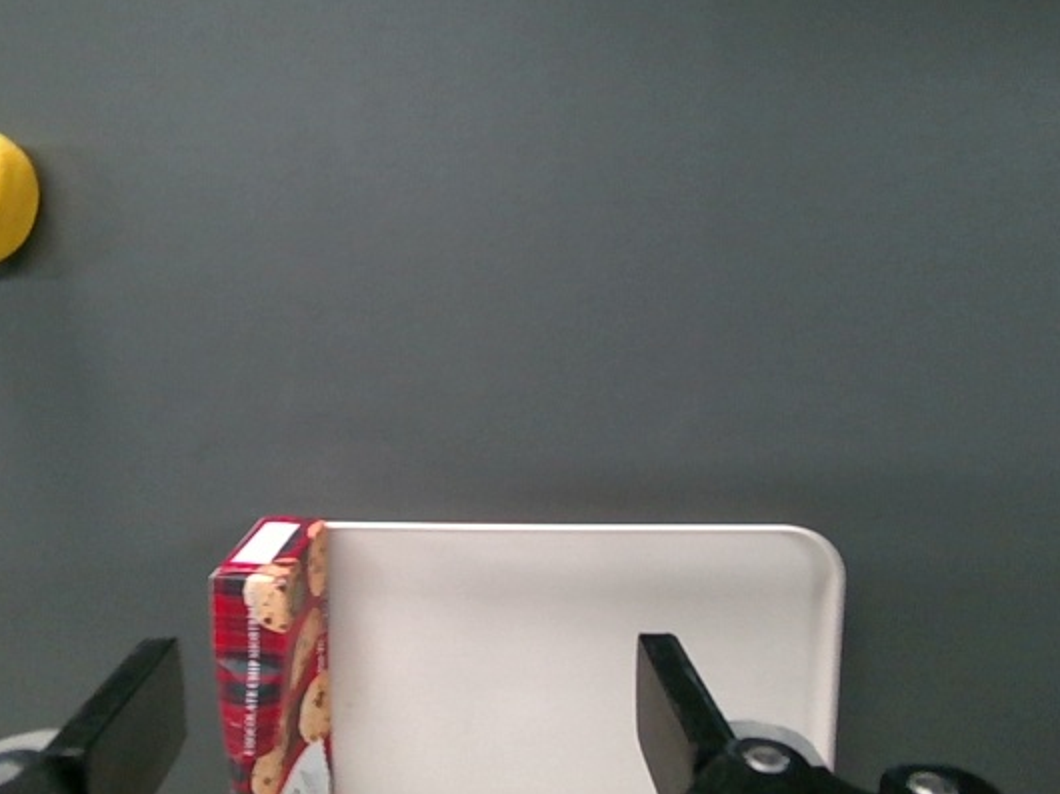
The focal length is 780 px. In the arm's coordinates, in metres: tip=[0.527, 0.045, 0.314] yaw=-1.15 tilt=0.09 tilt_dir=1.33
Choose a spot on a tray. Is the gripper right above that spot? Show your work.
Tray: at (577, 683)
Going straight down, the gripper lands at: (474, 419)
Gap right in the image ≈ 0.063 m
Gap up in the image ≈ -0.165 m
Image right, in the arm's axes = (cos(yaw), sin(yaw)) = (cos(-1.15), sin(-1.15)) = (0.408, -0.913)
Image up, in the arm's axes = (-sin(yaw), cos(yaw)) = (0.913, 0.408)
Move = gap right × image right + gap up × image up = 0.063 × (0.408, -0.913) + (-0.165) × (0.913, 0.408) = (-0.125, -0.125) m
New position = tip + move = (0.527, 0.045) + (-0.125, -0.125) = (0.402, -0.080) m
Distance to move = √((-0.125)² + (-0.125)²) = 0.177 m
Lined up (within 0.02 m)? 0.177 ≥ 0.02, so no
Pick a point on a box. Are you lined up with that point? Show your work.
Box: at (275, 691)
Going straight down, the gripper lands at: (474, 419)
Gap right in the image ≈ -0.100 m
Gap up in the image ≈ -0.130 m
Image right, in the arm's axes = (cos(yaw), sin(yaw)) = (cos(-1.15), sin(-1.15)) = (0.408, -0.913)
Image up, in the arm's axes = (-sin(yaw), cos(yaw)) = (0.913, 0.408)
Move = gap right × image right + gap up × image up = -0.100 × (0.408, -0.913) + (-0.130) × (0.913, 0.408) = (-0.159, 0.038) m
New position = tip + move = (0.527, 0.045) + (-0.159, 0.038) = (0.368, 0.083) m
Distance to move = √((-0.159)² + 0.038²) = 0.163 m
Lined up (within 0.02 m)? 0.163 ≥ 0.02, so no
